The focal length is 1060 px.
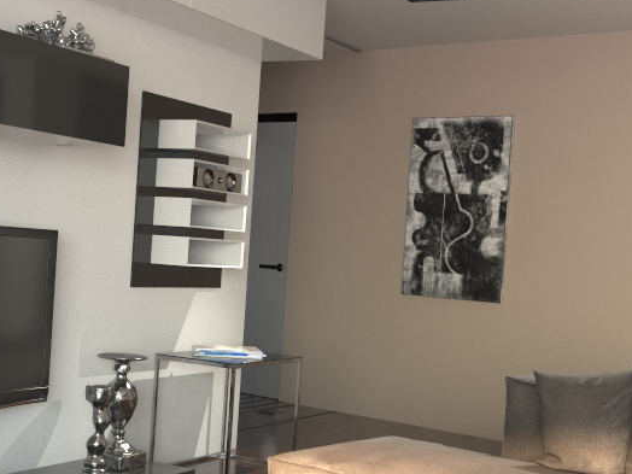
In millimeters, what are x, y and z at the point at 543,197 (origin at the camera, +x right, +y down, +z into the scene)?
(1386, -243, 6409)

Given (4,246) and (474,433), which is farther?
(474,433)

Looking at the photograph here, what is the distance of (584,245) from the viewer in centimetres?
622

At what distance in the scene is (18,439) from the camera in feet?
14.4

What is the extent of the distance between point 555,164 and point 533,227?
40 cm

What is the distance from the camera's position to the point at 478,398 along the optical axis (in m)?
6.62

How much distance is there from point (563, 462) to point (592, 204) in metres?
3.04

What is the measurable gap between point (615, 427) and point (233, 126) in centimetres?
288

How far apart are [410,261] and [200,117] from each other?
2.16m

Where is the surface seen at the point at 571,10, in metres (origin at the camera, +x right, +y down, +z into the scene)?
(1.39, -1.23, 5.75)

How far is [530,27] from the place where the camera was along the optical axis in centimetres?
623

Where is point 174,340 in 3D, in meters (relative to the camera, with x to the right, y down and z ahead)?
(-0.69, 0.51, 5.25)

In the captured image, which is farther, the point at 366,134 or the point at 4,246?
the point at 366,134

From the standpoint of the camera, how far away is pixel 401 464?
3.46 metres

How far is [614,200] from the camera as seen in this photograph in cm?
611

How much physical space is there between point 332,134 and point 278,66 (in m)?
0.75

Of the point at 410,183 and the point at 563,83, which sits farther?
the point at 410,183

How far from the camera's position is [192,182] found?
4.95 m

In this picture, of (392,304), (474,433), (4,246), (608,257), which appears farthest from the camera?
(392,304)

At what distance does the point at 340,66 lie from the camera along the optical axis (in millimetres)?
7474

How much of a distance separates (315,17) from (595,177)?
195cm

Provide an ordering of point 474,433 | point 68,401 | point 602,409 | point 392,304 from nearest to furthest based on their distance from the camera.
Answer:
point 602,409, point 68,401, point 474,433, point 392,304

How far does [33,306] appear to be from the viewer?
4243 mm
